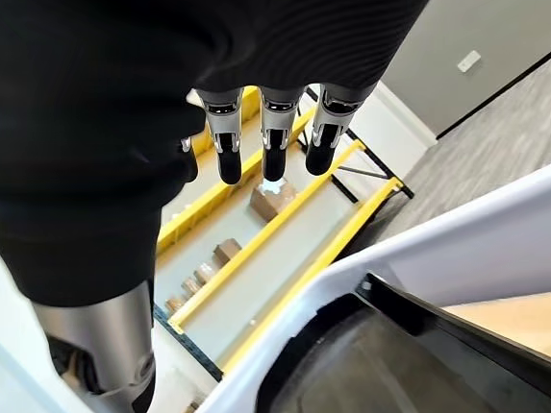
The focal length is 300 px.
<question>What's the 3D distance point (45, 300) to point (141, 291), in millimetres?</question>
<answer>about 18 mm</answer>
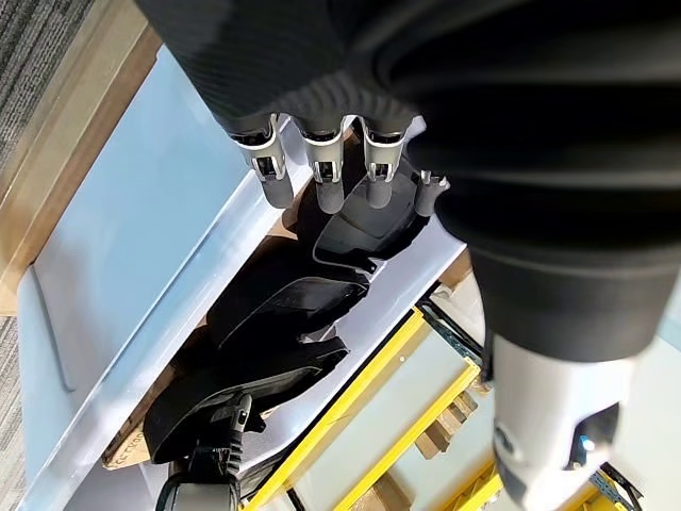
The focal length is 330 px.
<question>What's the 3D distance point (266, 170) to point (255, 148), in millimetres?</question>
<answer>about 17 mm</answer>
